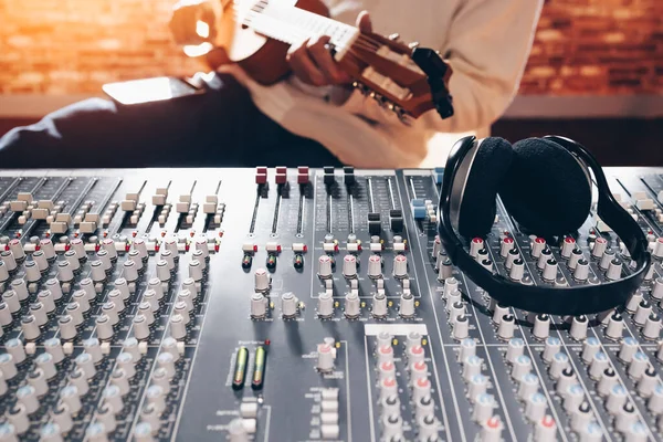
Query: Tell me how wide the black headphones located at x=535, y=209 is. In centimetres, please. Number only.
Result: 18.6
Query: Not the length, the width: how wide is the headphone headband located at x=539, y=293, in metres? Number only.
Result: 0.155
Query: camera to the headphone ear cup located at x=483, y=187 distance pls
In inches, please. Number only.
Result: 28.7
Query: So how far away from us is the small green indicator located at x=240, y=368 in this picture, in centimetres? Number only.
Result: 62.5
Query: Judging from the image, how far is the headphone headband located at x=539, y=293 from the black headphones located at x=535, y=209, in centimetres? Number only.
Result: 14.1
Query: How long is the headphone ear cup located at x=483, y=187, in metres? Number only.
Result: 0.083
